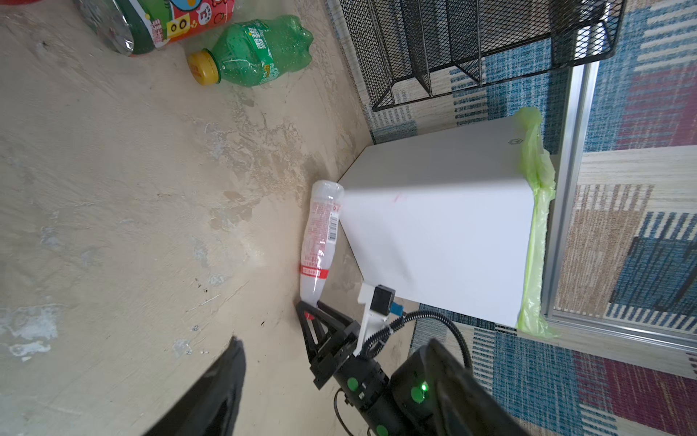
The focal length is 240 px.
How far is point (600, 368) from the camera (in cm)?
65.6
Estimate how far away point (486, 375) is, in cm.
74.8
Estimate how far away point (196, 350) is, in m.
0.270
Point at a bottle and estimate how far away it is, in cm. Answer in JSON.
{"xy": [260, 49], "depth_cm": 27.5}
